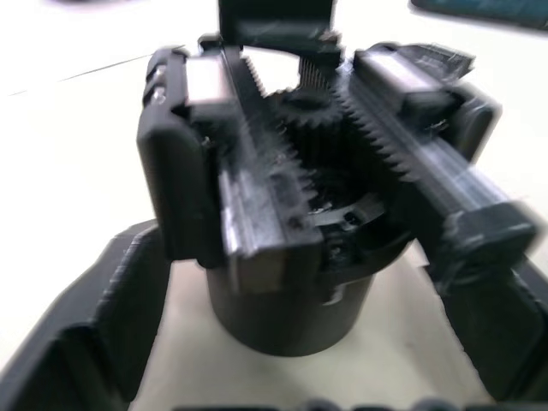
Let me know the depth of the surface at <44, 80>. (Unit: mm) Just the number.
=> 219
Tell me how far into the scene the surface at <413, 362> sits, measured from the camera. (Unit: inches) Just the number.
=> 3.5
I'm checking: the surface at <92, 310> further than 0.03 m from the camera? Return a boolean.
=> True
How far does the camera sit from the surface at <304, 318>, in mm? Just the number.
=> 79
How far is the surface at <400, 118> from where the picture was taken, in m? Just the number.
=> 0.065
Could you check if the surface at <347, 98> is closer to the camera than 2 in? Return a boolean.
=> False
